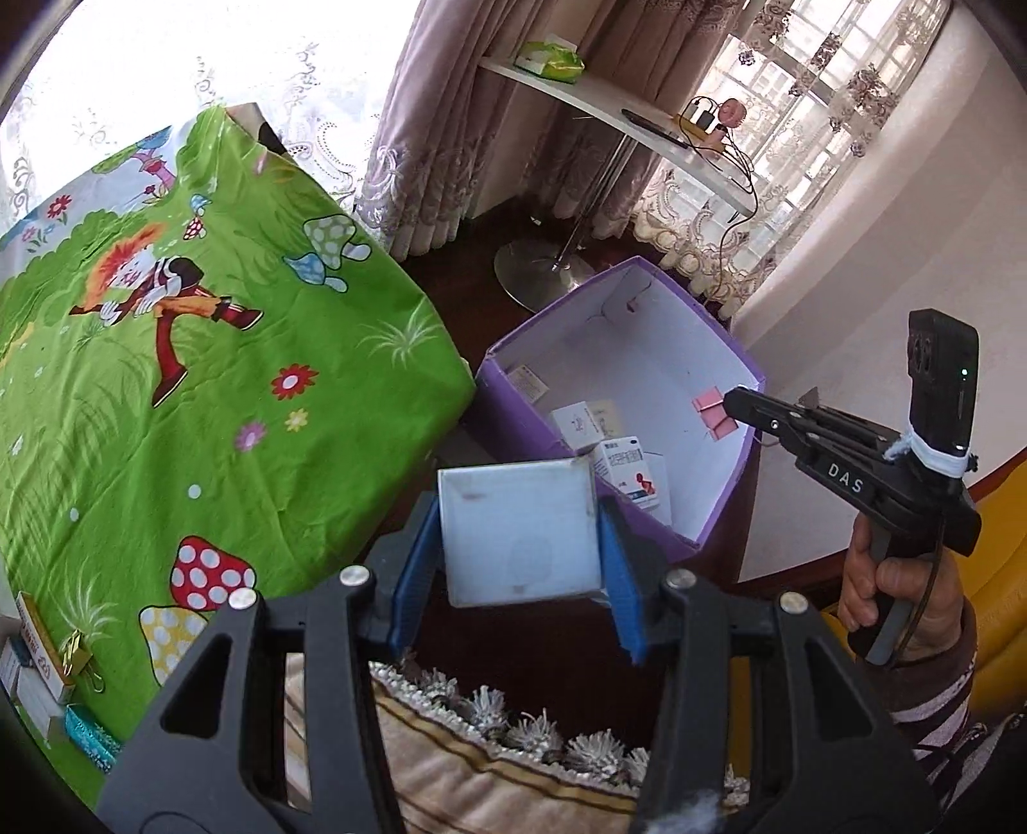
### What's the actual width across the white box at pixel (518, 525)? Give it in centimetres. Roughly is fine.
approximately 4 centimetres

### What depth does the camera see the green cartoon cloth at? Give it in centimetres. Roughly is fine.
approximately 23 centimetres

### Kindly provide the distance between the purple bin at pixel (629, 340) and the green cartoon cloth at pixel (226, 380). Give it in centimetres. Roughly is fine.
approximately 50 centimetres

